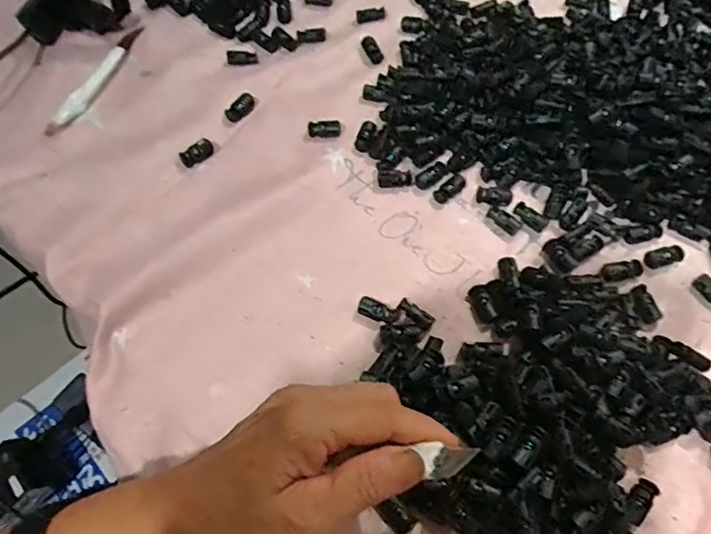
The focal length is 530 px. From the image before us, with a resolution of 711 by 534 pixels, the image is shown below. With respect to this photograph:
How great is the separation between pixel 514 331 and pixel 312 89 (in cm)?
26.5

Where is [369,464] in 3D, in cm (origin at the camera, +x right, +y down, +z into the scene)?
(0.6, 8.7, 23.3)

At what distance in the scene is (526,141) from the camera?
418 millimetres

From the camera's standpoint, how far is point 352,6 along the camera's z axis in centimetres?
50.7

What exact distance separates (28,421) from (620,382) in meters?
0.73

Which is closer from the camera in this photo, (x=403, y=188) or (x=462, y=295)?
(x=462, y=295)

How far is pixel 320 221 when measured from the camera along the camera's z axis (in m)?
0.40

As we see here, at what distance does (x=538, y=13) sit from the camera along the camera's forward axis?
49.0cm

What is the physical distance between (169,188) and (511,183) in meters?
0.27

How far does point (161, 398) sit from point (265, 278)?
107 mm

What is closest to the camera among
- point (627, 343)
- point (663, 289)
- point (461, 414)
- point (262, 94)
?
point (461, 414)

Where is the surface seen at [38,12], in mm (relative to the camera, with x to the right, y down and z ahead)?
(-290, -233, 483)

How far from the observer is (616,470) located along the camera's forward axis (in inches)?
12.61

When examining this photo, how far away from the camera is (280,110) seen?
17.54 inches

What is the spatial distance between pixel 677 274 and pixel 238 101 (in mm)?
370

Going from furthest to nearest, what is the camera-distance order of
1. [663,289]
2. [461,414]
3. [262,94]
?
[262,94]
[663,289]
[461,414]

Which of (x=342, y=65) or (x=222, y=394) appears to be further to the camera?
(x=342, y=65)

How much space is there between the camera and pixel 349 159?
430 mm

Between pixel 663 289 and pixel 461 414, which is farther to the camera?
pixel 663 289

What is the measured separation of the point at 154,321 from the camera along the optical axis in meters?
0.37

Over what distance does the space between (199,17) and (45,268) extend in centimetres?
26.9

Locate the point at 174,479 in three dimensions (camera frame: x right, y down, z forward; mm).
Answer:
(-83, 97, 240)

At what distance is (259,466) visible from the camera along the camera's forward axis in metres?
0.23
